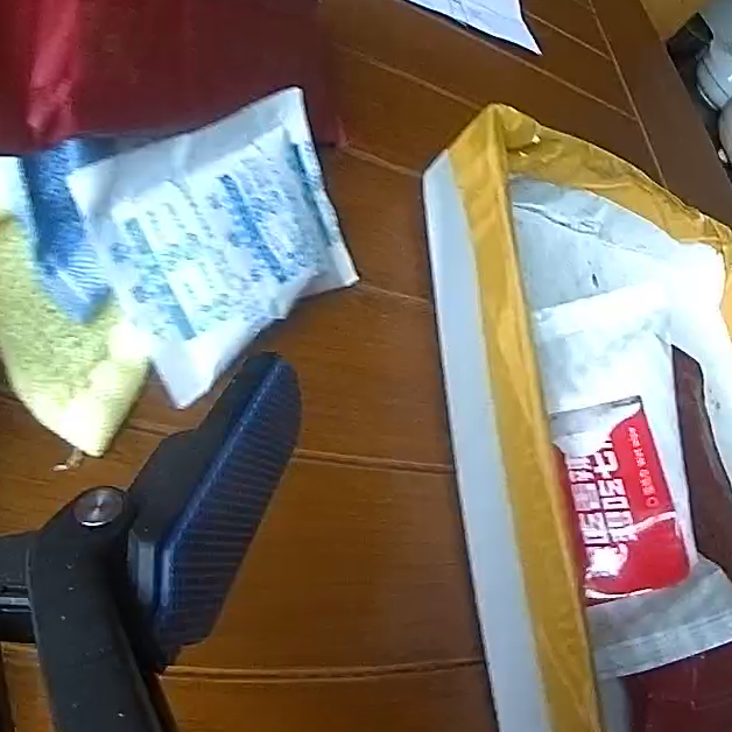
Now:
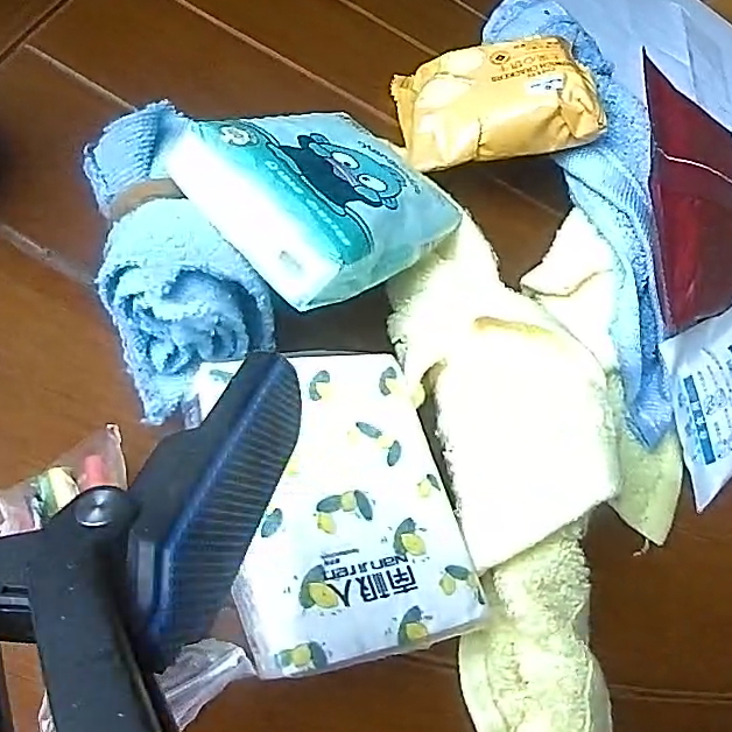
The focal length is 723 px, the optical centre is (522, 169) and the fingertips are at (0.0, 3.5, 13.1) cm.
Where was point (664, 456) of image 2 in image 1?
[111, 330]
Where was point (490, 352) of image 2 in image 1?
out of view
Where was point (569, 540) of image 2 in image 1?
out of view
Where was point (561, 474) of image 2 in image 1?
out of view
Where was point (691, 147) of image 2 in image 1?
out of view
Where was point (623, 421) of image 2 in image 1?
[31, 285]
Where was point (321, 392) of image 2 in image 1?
out of view
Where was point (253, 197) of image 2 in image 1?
out of view
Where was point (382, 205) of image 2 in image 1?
out of view
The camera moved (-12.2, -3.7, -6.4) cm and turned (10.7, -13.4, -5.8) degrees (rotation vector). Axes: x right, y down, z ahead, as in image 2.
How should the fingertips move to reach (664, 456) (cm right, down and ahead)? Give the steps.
In image 1: (111, 330)
Lens distortion: too large to triangulate
Depth by eye ≈ 23.7 cm
Right of the camera ≈ 5.0 cm
Down from the camera ≈ 10.1 cm
Offset = (right, down, depth) − fingertips = (5.0, 10.1, 23.7) − (0.0, 3.5, 13.1) = (5.0, 6.6, 10.6) cm
Between the fingers? no
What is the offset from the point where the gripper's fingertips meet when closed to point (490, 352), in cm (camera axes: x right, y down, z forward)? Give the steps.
In image 1: out of view, so can't triangulate
Depth by eye ≈ 18.1 cm
Right of the camera = (x − centre x) × depth / focal length = (490 − 522) × 18.1 / 723 = -0.8 cm
Down from the camera = (y − centre y) × depth / focal length = (352 − 169) × 18.1 / 723 = 4.6 cm
Offset = (right, down, depth) − fingertips = (-0.8, 4.6, 18.1) − (0.0, 3.5, 13.1) = (-0.8, 1.1, 5.0) cm
Between the fingers? no
